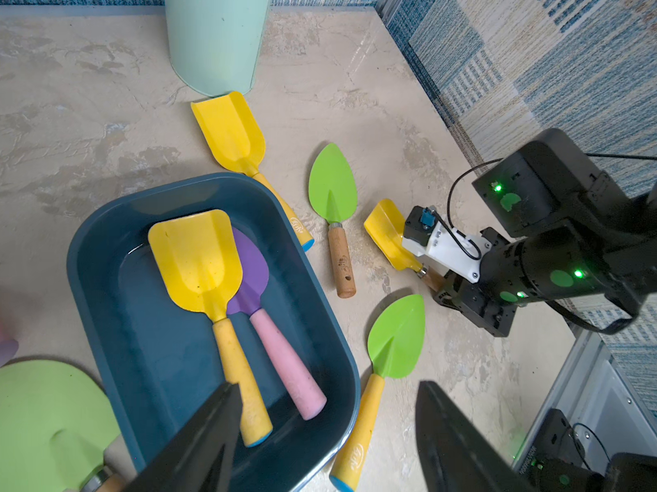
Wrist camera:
- the spot at [543, 162] z distance from camera: 0.20 meters
- measured depth of the spot at [551, 324]: 0.48 meters
- depth margin the spot at [117, 249] over the spot at [496, 468]: 0.19 meters
- the spot at [518, 425] observed depth: 0.39 meters
- the spot at [540, 326] distance to camera: 0.47 meters
- the spot at [253, 203] depth value: 0.28 meters
